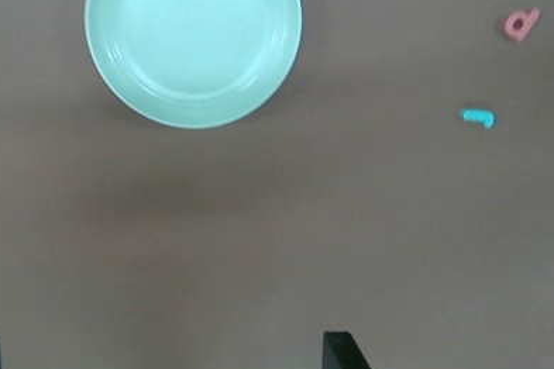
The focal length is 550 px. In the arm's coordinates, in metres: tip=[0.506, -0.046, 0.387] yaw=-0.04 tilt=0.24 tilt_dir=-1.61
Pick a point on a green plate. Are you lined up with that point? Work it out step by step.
Green plate: pixel (195, 14)
Spot straight below the gripper: (185, 71)
Offset right in the picture ≈ 0.010 m
Offset up in the picture ≈ 0.054 m
Picture right, in the arm's axes = (cos(yaw), sin(yaw)) = (cos(-0.04), sin(-0.04)) = (0.999, -0.040)
Picture up, in the arm's axes = (-sin(yaw), cos(yaw)) = (0.040, 0.999)
Move = offset right × picture right + offset up × picture up = 0.010 × (0.999, -0.040) + 0.054 × (0.040, 0.999) = (0.012, 0.054) m
Target = tip + move = (0.506, -0.046) + (0.012, 0.054) = (0.518, 0.008) m
Distance to move = √(0.012² + 0.054²) = 0.055 m
Lined up (within 0.02 m)? 0.055 ≥ 0.02, so no
